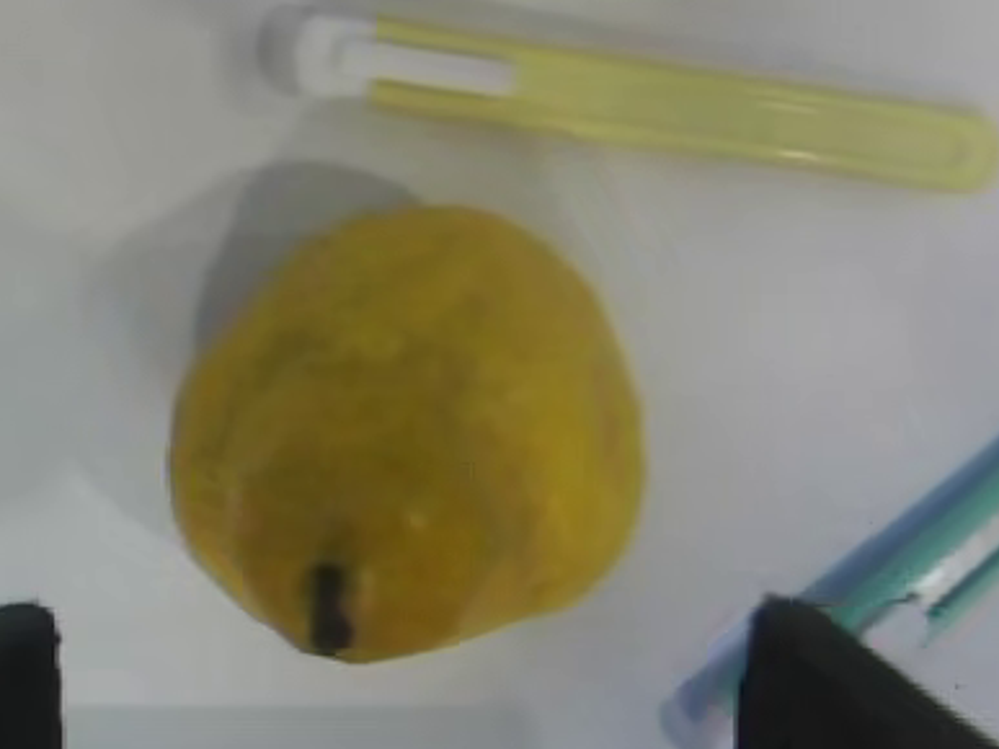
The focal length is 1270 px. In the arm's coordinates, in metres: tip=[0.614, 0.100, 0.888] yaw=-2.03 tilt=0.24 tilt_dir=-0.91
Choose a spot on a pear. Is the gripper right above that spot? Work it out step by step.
Pear: at (406, 435)
Going straight down, the gripper lands at: (376, 604)
Offset right in the picture ~ 0.005 m
Offset up in the picture ~ 0.017 m
Picture right, in the arm's axes = (cos(yaw), sin(yaw)) = (cos(-2.03), sin(-2.03)) = (-0.443, -0.896)
Picture up, in the arm's axes = (-sin(yaw), cos(yaw)) = (0.896, -0.443)
Move = offset right * picture right + offset up * picture up = 0.005 * (-0.443, -0.896) + 0.017 * (0.896, -0.443) = (0.013, -0.012) m
Target = tip + move = (0.614, 0.100) + (0.013, -0.012) = (0.627, 0.088) m
Distance to move = sqrt(0.013**2 + (-0.012)**2) = 0.018 m
Lined up (within 0.02 m)? 0.018 < 0.02, so yes
